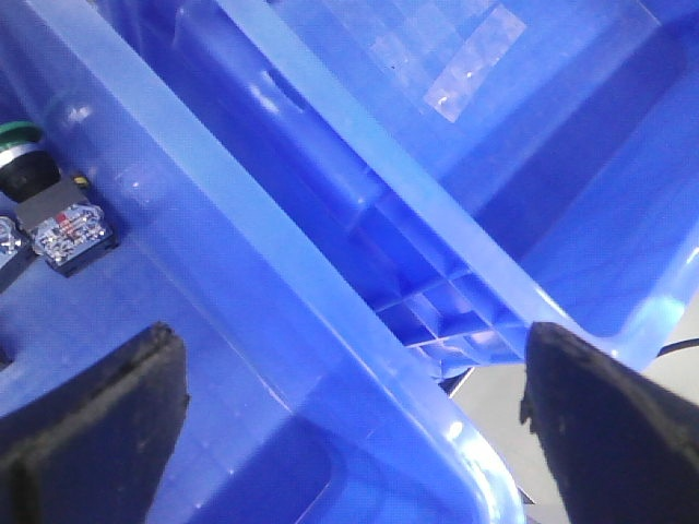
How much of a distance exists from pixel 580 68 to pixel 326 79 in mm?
334

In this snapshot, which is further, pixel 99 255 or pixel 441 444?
pixel 99 255

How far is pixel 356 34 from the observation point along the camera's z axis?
1.303ft

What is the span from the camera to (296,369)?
0.776ft

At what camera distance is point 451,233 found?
0.622 feet

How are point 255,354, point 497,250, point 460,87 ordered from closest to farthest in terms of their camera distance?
point 497,250
point 255,354
point 460,87

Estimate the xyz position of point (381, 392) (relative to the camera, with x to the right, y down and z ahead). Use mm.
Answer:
(10, 49, 169)

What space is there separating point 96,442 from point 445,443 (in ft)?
0.384

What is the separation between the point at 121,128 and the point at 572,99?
367 mm

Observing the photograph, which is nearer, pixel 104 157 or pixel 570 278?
pixel 104 157

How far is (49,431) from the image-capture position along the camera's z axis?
67 mm

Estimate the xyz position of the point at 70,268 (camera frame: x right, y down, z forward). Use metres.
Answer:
(-0.146, 0.016, 0.282)

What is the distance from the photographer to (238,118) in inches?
8.83

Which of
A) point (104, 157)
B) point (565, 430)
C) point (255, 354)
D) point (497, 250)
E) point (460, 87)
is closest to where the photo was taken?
point (565, 430)

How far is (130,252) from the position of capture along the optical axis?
0.996 ft

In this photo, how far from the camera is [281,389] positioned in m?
0.294

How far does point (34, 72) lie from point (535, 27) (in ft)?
1.241

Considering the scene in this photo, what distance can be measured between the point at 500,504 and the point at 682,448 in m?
0.110

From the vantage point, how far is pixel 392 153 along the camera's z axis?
0.193 meters

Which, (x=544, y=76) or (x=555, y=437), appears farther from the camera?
(x=544, y=76)

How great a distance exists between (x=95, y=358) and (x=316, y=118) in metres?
0.187

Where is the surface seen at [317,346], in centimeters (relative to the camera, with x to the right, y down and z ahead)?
(-1.2, 3.9, 19.0)

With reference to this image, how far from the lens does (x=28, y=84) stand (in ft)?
0.793
